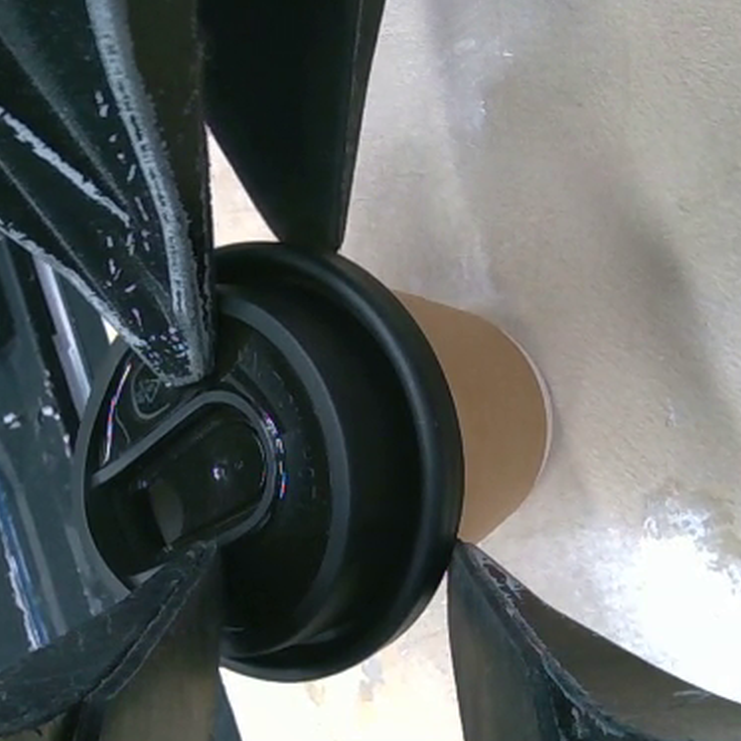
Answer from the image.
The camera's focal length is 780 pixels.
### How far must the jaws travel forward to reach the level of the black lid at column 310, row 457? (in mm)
6 mm

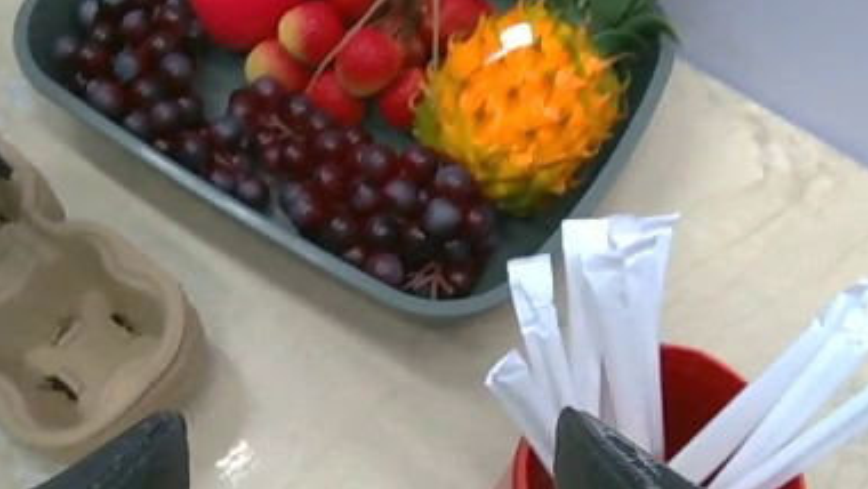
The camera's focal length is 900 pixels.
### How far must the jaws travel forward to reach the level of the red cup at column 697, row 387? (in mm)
125 mm

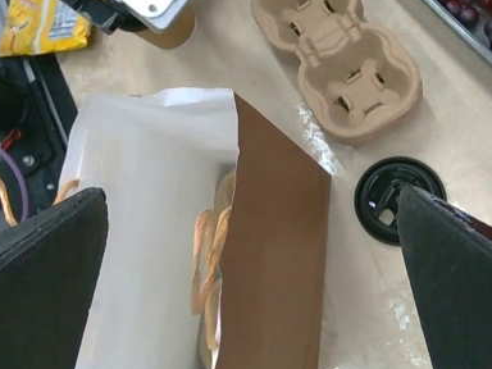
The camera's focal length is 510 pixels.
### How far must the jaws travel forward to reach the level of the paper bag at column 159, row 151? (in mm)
176 mm

